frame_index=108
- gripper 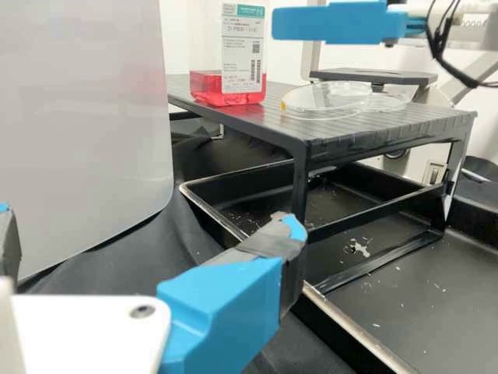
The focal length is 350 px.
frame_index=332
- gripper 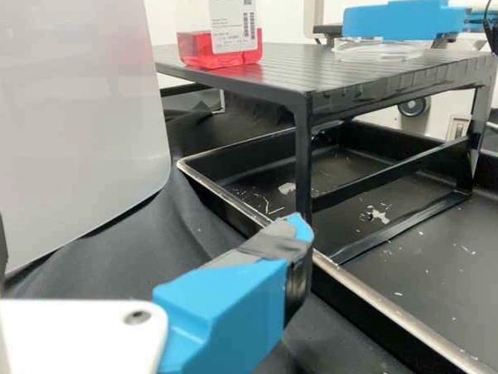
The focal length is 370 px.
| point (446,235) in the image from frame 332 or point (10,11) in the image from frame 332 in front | Point (10,11) in the image from frame 332 |
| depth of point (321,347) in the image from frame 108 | 27.1cm |
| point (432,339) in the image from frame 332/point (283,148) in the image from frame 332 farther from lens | Point (283,148) in the image from frame 332 |
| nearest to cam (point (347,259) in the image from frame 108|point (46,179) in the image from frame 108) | Point (46,179) in the image from frame 108 |
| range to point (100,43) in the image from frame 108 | 34.0cm |
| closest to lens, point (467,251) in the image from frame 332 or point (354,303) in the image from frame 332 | Point (354,303) in the image from frame 332 |
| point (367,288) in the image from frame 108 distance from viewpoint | 34.3cm |
